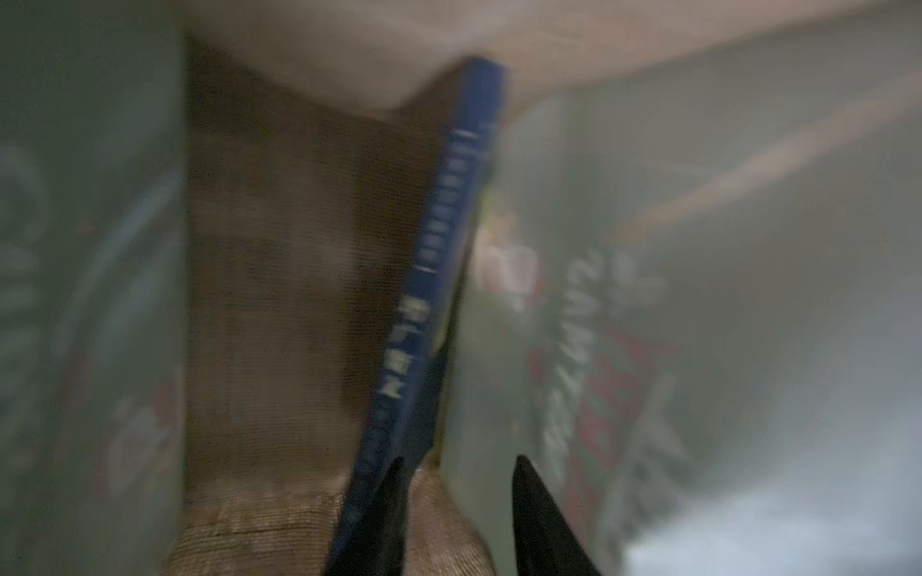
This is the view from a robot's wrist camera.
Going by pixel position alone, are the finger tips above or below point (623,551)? The finger tips appear above point (623,551) in the camera image.
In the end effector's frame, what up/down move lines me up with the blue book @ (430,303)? You'd move 4.7cm up.
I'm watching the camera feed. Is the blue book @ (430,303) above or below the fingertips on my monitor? The blue book @ (430,303) appears above the fingertips in the picture.
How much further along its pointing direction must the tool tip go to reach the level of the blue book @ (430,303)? Around 1.1cm to go.
